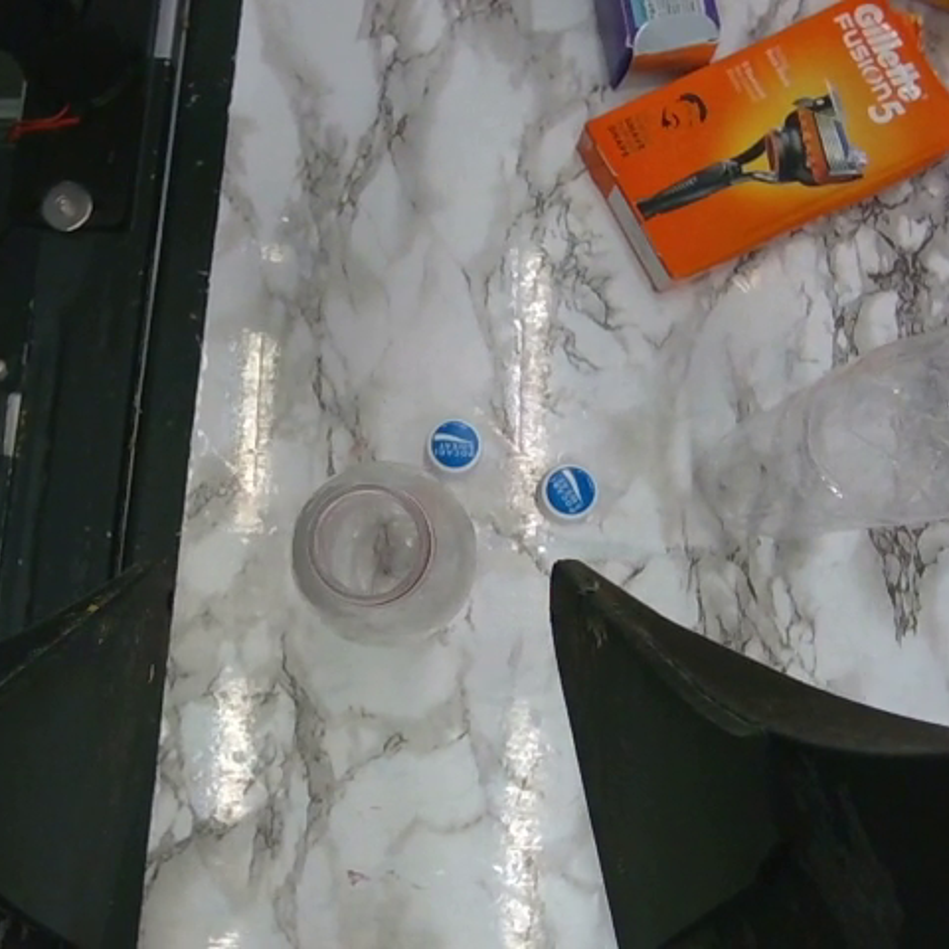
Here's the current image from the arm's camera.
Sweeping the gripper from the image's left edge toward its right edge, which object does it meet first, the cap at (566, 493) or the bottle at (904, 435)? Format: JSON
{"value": "the cap"}
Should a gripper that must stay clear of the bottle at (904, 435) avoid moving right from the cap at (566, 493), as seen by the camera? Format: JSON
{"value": "yes"}
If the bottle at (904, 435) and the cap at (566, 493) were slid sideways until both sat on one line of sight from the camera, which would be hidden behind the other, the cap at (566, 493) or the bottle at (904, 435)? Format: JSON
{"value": "the cap"}
